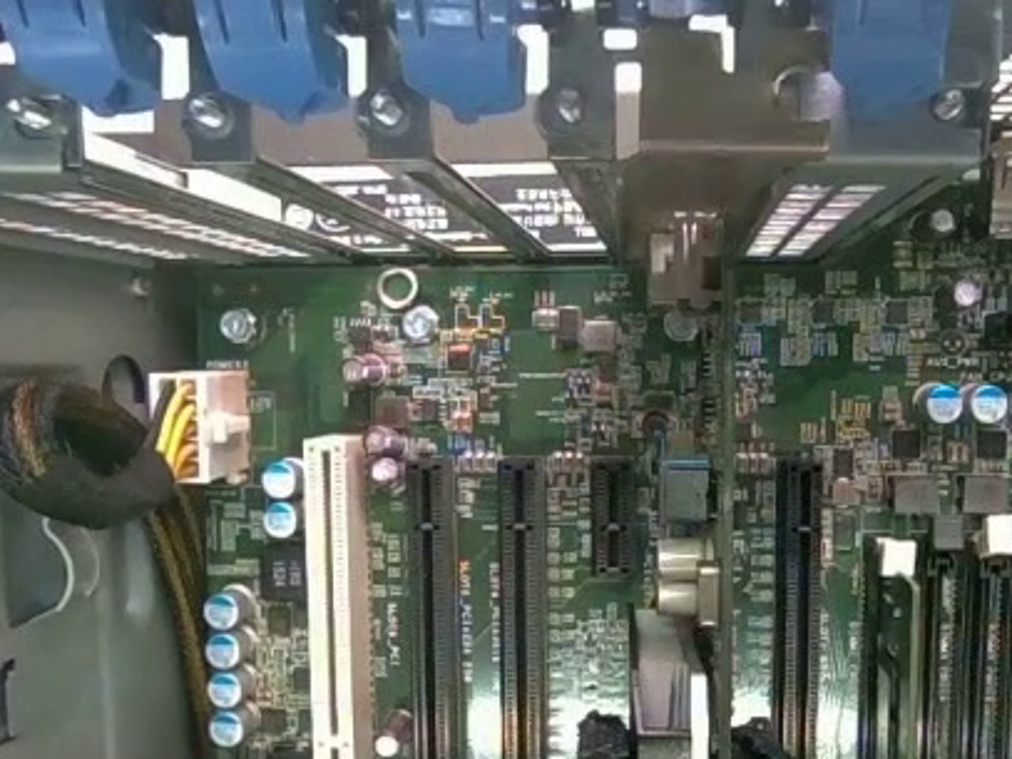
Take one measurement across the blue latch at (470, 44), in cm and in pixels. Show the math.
Real span ≈ 1.1 cm
Opposite edges: (401, 56), (516, 37)
Span in pixels = √((516 - 401)² + (56 - 37)²) = 117 px
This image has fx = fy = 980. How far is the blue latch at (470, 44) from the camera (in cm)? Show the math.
Depth = focal length × real span / span in pixels = 980 × 1.1 / 117 = 9.2 cm
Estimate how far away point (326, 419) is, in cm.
22.1
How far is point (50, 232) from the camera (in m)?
0.16
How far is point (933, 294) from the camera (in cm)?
21.3
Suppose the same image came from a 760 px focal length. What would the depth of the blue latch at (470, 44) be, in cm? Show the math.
Depth = focal length × real span / span in pixels = 760 × 1.1 / 117 = 7.1 cm
